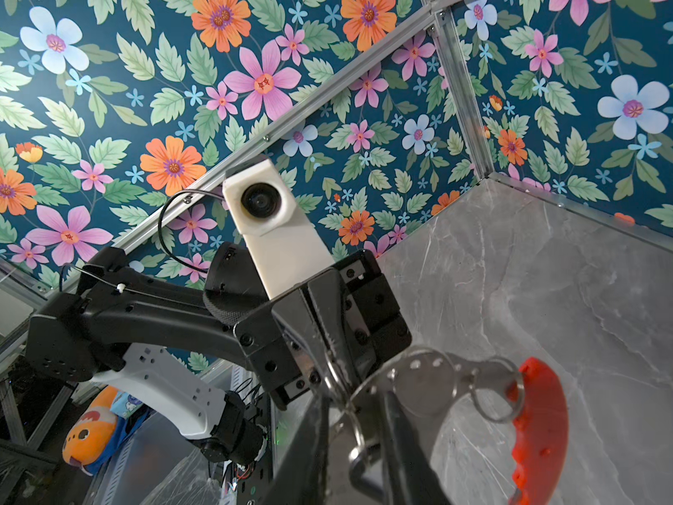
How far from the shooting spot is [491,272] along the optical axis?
1.748 ft

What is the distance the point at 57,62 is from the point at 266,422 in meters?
0.72

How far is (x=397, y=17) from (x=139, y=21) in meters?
0.48

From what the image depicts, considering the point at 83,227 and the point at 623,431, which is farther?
the point at 83,227

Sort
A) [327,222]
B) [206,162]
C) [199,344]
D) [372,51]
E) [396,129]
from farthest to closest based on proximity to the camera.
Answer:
1. [327,222]
2. [396,129]
3. [206,162]
4. [372,51]
5. [199,344]

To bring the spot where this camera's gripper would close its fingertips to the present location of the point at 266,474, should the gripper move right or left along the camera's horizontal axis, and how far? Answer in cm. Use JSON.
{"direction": "left", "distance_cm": 1.9}

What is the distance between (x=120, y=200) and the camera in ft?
2.04

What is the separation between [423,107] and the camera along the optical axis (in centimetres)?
67.1

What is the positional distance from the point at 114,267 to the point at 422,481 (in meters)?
0.38

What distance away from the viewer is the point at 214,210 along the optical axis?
674 millimetres

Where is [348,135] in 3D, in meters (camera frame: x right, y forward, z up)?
(0.033, 0.666, 0.262)

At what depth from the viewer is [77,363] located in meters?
0.31

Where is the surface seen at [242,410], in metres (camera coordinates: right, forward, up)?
(-0.167, 0.527, -0.264)

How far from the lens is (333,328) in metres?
0.14

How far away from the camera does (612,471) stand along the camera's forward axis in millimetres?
294

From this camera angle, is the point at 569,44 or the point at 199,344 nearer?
the point at 199,344

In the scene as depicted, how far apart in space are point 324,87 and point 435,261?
423 millimetres

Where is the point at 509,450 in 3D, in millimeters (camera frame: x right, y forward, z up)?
(219, 355, -235)

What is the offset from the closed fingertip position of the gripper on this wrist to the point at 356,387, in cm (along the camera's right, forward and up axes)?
(0.4, 1.6, -0.1)

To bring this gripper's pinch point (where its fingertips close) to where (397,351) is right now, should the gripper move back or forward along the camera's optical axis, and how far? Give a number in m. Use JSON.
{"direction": "forward", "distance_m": 0.095}

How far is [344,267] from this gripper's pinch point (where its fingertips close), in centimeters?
11.1

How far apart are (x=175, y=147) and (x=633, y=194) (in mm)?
839

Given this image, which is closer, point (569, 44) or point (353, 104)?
point (569, 44)

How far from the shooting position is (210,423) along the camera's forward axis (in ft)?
1.50

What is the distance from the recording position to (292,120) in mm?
592

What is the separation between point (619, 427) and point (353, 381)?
0.40 m

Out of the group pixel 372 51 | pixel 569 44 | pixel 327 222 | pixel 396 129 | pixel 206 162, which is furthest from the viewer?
pixel 327 222
